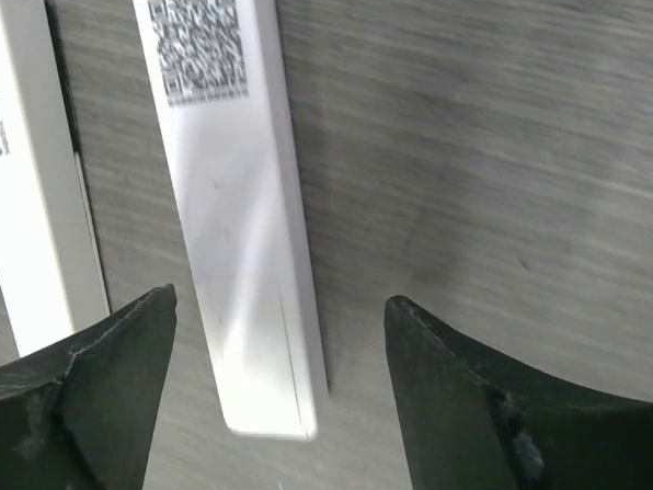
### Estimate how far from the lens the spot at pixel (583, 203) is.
143 mm.

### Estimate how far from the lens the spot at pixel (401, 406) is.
129 mm.

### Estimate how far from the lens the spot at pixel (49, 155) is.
155 mm.

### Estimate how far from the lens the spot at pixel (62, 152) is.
161 mm.

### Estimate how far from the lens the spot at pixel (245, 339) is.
157 mm.

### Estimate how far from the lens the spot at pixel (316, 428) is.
163 mm.

